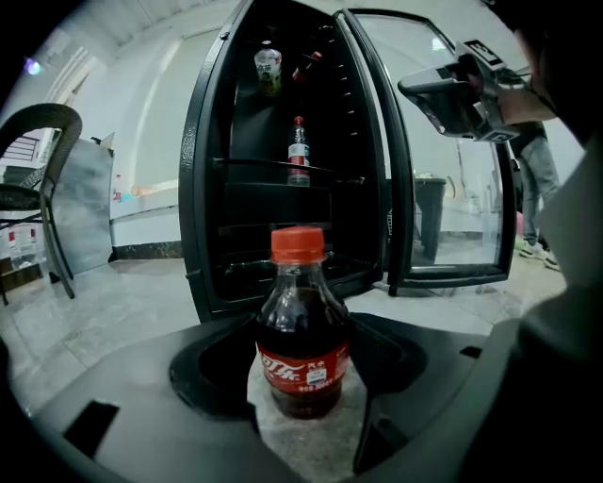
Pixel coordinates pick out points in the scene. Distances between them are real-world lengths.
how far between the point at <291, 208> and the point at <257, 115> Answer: Approx. 41.2 cm
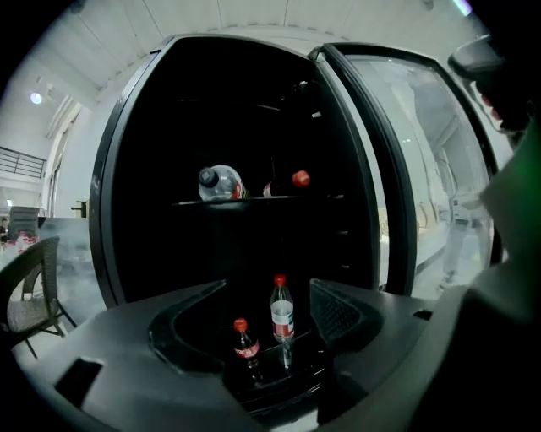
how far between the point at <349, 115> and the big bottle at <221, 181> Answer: Approx. 28.4 cm
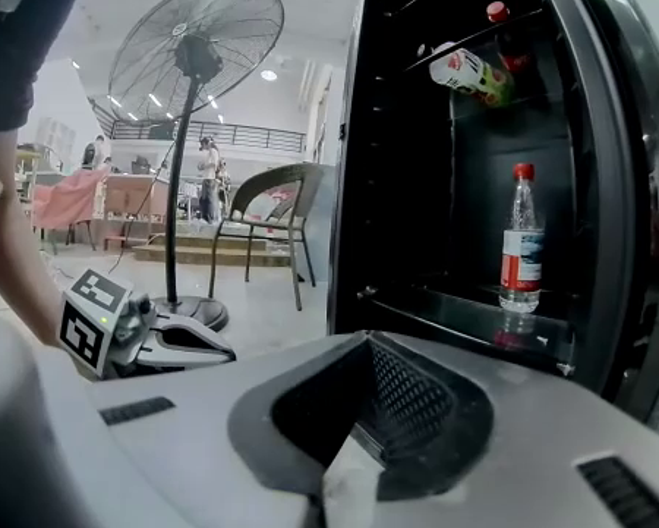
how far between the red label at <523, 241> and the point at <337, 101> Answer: Approx. 356.7 cm
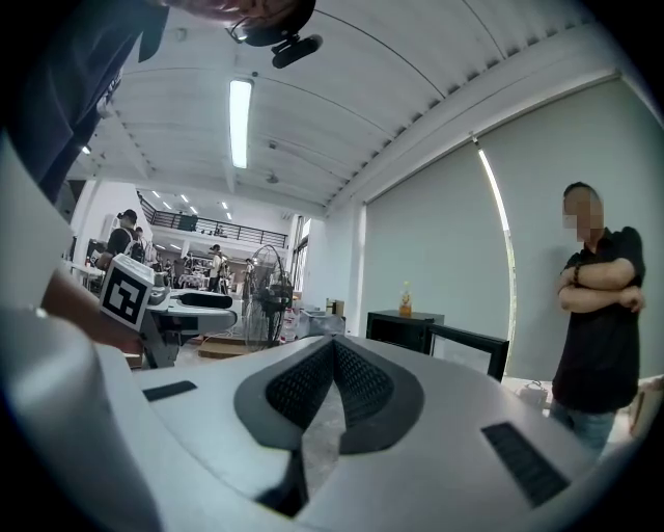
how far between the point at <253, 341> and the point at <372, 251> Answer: Approx. 180.7 cm
